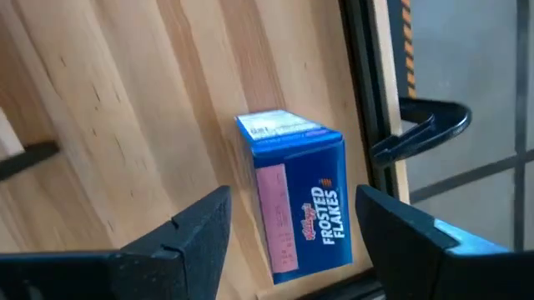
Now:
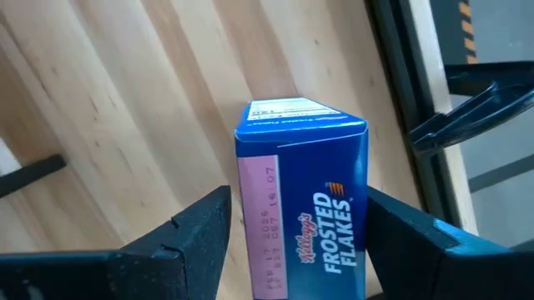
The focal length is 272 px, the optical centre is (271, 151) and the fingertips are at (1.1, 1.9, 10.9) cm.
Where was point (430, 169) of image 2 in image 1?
[383, 176]
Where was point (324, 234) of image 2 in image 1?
[320, 217]
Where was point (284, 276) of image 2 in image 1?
[294, 252]
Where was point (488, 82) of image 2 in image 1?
[428, 115]
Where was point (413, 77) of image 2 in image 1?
[377, 105]
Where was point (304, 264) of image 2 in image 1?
[308, 241]
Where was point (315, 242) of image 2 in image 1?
[315, 223]
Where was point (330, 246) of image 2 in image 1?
[325, 224]
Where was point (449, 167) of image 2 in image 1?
[397, 175]
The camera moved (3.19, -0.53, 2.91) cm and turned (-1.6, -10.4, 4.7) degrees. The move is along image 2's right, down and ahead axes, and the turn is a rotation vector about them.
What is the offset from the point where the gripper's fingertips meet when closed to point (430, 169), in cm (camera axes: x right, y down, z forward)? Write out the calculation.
Same point in image 1: (383, 176)
Lens distortion: small
With the camera's turn undone = (383, 176) rotated by (1.6, 10.4, -4.7) degrees = (447, 158)
Disparity in x = 447 - 430 = 17 px
Pixels from centre = 447 - 271 = 176 px
Depth = (focal length × move right - pixels from centre × move ahead) / disparity = (272 × 3.19 - 176 × 2.91) / 17 = (867.68 - 512.16) / 17 = 355.52 / 17 = 20.9 cm
Right of the camera ≈ 12.4 cm
Down from the camera ≈ 1.4 cm
Offset = (right, down, depth) - fingertips = (12.4, 1.4, 20.9) - (1.1, 1.9, 10.9) = (11.3, -0.5, 10.0) cm
Is that point where the fingertips would close? no
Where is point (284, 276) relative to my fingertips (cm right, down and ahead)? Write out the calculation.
Same point in image 1: (294, 252)
Lens distortion: small
With the camera's turn undone = (294, 252) rotated by (1.6, 10.4, -4.7) degrees = (353, 242)
Disparity in x = 353 - 284 = 69 px
Pixels from centre = 353 - 271 = 82 px
Depth = (focal length × move right - pixels from centre × move ahead) / disparity = (272 × 3.19 - 82 × 2.91) / 69 = (867.68 - 238.62) / 69 = 629.06 / 69 = 9.1 cm
Right of the camera = (x - centre x) × depth / focal length = (284 - 271) × 9.1 / 272 = 0.4 cm
Down from the camera = (y - centre y) × depth / focal length = (276 - 151) × 9.1 / 272 = 4.2 cm
Offset = (right, down, depth) - fingertips = (0.4, 4.2, 9.1) - (1.1, 1.9, 10.9) = (-0.7, 2.3, -1.8) cm
Is that point where the fingertips would close? maybe
